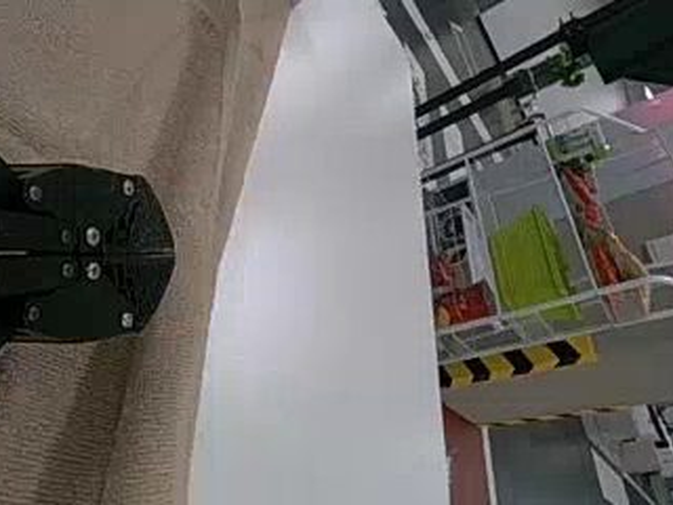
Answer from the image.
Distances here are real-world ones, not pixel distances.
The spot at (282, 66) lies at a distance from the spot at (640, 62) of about 1.81 m.
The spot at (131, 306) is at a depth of 0.18 m.
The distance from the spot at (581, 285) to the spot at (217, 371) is 1.49 m.
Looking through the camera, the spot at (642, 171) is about 2.04 m away.
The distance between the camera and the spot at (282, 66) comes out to 0.45 m.
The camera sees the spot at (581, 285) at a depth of 1.48 m.
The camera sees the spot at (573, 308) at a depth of 1.44 m.
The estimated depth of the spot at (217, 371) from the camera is 0.26 m.
